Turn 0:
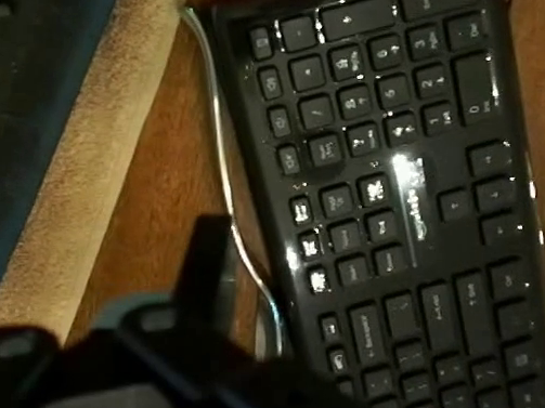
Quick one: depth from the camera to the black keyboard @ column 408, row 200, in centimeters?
38.8 cm.
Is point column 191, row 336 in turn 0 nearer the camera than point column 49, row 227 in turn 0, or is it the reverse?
point column 191, row 336 in turn 0
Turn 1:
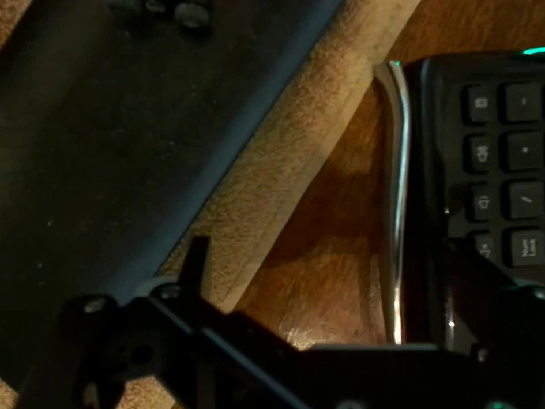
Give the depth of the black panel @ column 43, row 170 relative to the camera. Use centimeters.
16.6 cm, roughly.
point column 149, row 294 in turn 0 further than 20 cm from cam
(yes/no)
Yes.
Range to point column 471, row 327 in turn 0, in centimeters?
Around 41.3 cm.
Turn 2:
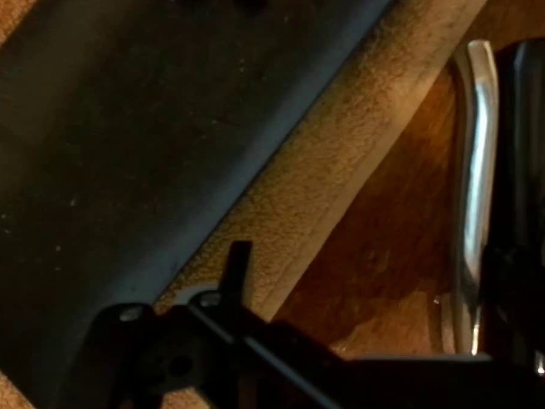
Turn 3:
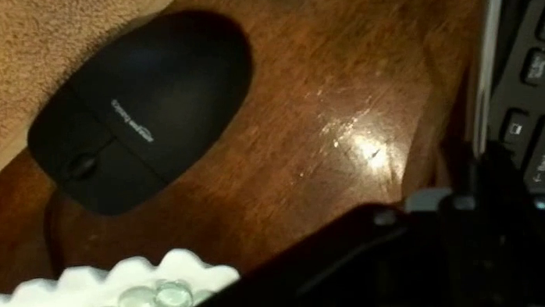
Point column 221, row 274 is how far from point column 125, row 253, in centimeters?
The distance is about 5.7 cm.
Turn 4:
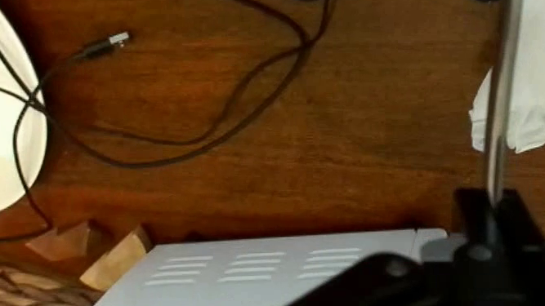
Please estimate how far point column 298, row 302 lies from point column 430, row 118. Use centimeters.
Close to 30.5 cm.
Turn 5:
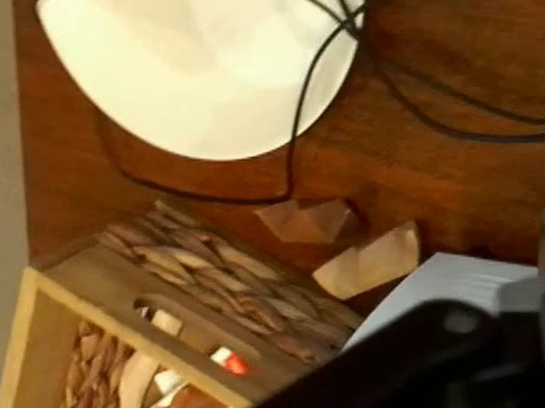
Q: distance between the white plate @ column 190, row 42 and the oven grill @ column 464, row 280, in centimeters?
Around 21.9 cm.
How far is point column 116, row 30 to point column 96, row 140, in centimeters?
Somewhere around 8.8 cm.
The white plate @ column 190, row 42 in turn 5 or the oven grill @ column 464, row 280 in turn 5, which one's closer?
Pretty sure it's the oven grill.
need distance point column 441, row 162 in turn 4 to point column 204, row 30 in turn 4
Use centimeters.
Straight line: 18.4 cm.
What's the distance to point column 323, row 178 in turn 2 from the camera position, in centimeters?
It's roughly 17.2 cm from the lens.
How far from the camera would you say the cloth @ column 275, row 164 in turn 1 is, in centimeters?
The camera is 18.6 cm from the cloth @ column 275, row 164 in turn 1.
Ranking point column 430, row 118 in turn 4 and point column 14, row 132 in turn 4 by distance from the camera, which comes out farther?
That's point column 14, row 132 in turn 4.
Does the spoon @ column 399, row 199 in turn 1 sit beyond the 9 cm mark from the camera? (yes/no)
Yes.
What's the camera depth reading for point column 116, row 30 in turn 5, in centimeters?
54.2 cm from the camera.
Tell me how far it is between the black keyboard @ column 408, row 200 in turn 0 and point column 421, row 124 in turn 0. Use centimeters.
Around 3.7 cm, point to point.
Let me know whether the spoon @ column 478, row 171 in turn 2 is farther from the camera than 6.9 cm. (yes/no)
Yes.
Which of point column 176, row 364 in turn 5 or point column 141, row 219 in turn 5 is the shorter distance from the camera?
The closer one is point column 176, row 364 in turn 5.
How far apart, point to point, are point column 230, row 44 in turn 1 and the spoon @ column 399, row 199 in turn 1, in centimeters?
They're about 9.6 cm apart.
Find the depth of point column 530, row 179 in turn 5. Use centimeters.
That's 45.2 cm.
